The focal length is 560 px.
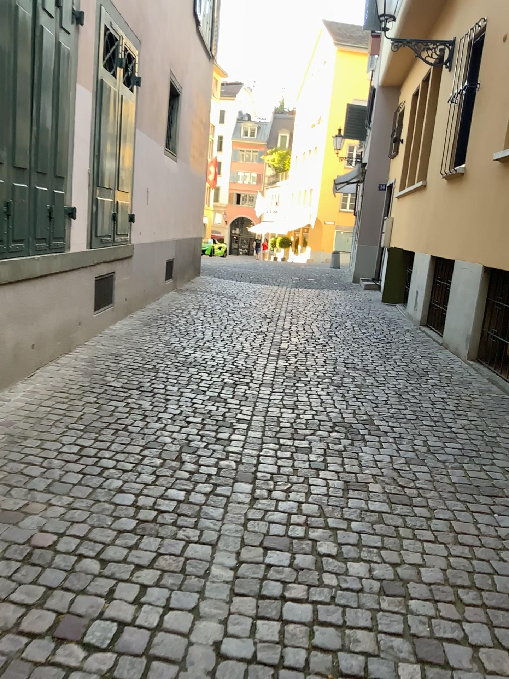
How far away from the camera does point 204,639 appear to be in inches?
67.0

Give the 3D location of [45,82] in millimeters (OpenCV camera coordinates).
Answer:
(-1443, -1728, 3885)

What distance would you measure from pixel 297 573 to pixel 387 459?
4.19 feet

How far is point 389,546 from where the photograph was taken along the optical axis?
2.28 meters

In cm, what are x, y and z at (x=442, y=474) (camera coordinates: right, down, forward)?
(101, 77, 301)

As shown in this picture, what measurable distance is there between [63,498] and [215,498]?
26.2 inches

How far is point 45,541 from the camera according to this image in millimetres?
2125

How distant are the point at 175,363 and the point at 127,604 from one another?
9.74 ft

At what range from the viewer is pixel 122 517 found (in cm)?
234

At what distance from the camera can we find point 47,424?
324cm

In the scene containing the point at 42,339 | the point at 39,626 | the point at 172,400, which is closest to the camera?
the point at 39,626

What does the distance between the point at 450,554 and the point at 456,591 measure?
24 centimetres

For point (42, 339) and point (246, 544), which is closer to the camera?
point (246, 544)

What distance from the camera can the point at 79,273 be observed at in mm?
4875

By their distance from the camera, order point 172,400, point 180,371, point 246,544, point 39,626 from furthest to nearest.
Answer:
point 180,371
point 172,400
point 246,544
point 39,626

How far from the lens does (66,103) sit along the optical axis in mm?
4156

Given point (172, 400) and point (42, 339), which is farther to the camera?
point (42, 339)

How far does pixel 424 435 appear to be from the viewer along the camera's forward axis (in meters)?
3.62

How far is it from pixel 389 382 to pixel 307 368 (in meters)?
0.72

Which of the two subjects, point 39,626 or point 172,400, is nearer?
point 39,626

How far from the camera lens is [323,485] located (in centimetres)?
280

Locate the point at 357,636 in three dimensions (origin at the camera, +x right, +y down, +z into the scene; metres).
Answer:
(0.33, 0.95, 1.76)

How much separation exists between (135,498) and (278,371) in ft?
8.17
